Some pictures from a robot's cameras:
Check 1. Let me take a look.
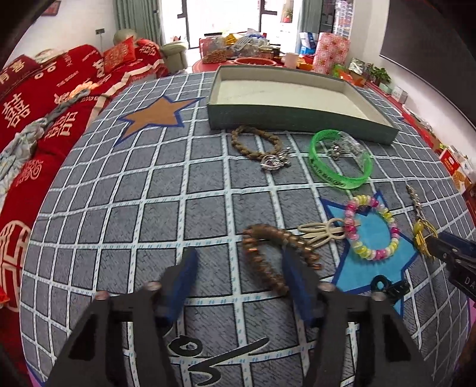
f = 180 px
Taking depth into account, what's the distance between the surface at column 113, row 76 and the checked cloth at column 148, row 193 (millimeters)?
Approximately 1567 millimeters.

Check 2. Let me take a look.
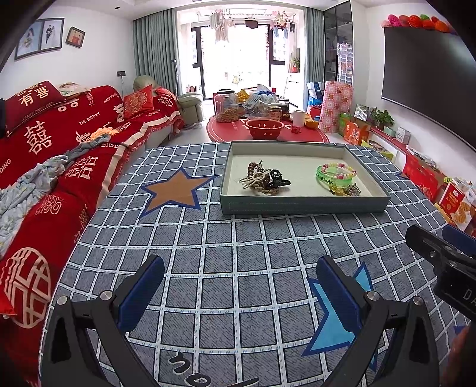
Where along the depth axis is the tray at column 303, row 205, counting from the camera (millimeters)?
Approximately 253 millimeters.

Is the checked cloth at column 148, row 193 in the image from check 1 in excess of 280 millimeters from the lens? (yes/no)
No.

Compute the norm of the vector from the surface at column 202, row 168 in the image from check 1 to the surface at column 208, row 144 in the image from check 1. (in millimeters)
Approximately 38 millimeters.

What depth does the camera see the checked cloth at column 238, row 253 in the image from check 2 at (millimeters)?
Approximately 219 millimeters.

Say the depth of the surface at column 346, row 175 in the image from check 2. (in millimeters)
Approximately 296 millimeters.

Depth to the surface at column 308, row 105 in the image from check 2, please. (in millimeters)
Approximately 2604 millimeters.

